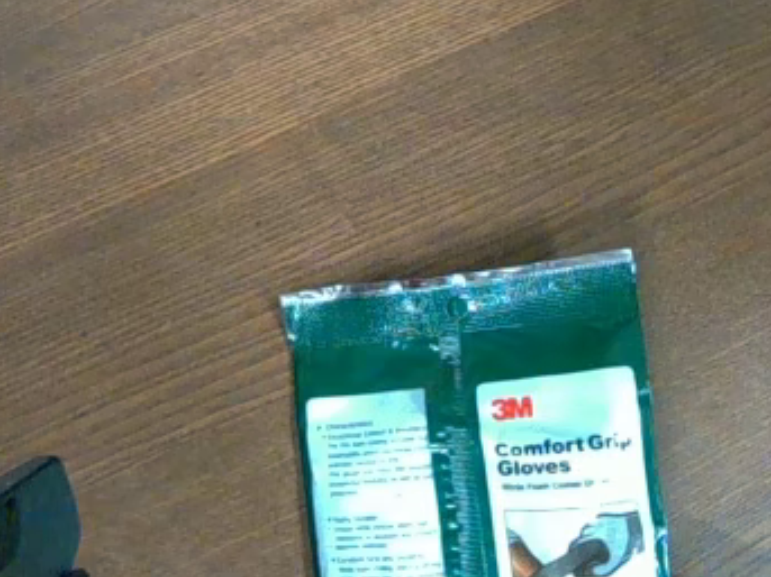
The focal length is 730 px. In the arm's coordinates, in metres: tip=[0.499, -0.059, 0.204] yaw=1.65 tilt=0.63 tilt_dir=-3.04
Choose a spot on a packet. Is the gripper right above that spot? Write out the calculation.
Packet: at (470, 371)
Spot straight below the gripper: (446, 406)
Offset right in the image: about 0.009 m
Offset up in the image: about 0.013 m
Image right, in the arm's axes = (cos(yaw), sin(yaw)) = (cos(1.65), sin(1.65)) = (-0.079, 0.997)
Image up, in the arm's axes = (-sin(yaw), cos(yaw)) = (-0.997, -0.079)
Move = offset right * image right + offset up * image up = 0.009 * (-0.079, 0.997) + 0.013 * (-0.997, -0.079) = (-0.014, 0.008) m
New position = tip + move = (0.499, -0.059) + (-0.014, 0.008) = (0.485, -0.051) m
Length of the move = sqrt((-0.014)^2 + 0.008^2) = 0.016 m
Lined up (within 0.02 m)? 0.016 < 0.02, so yes
